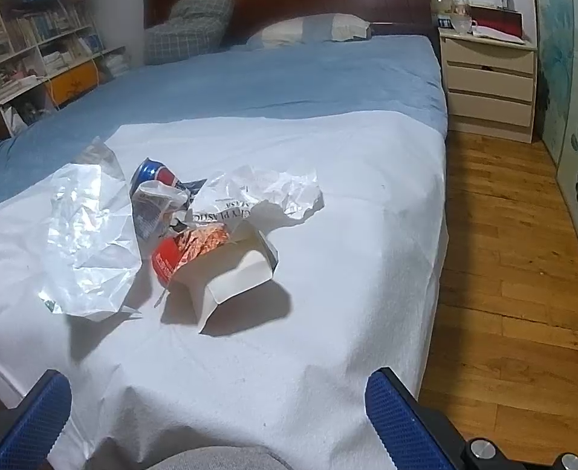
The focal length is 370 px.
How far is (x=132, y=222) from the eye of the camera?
0.981 feet

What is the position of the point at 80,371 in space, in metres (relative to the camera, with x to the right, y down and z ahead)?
(-0.148, 0.098, 0.225)

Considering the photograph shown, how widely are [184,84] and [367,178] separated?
1.04 m

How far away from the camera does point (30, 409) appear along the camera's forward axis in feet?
0.24

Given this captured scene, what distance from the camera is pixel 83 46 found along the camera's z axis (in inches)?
87.55

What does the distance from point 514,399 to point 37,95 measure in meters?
2.68

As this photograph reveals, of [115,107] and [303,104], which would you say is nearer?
[303,104]

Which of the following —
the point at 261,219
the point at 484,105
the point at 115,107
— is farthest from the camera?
the point at 484,105

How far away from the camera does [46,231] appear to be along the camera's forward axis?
475mm

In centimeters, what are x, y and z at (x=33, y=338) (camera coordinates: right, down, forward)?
(-21.9, 8.8, 25.8)

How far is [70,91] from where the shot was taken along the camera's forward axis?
1990mm

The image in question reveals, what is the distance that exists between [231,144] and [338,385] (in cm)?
50.3

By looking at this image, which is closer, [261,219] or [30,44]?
[261,219]

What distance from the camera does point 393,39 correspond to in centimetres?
144.2

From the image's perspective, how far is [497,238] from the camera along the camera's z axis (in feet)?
3.54

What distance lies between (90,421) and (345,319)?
0.20m

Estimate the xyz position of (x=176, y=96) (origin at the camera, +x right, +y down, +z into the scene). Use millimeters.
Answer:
(-343, -453, 1105)

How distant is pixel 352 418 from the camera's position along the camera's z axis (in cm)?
21.6

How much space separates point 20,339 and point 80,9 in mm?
2964

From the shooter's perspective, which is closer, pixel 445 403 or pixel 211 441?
pixel 211 441

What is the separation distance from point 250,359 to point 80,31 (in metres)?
3.01

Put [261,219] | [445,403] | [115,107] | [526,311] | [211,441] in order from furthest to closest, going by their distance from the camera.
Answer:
[115,107]
[526,311]
[445,403]
[261,219]
[211,441]

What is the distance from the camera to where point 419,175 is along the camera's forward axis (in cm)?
47.5
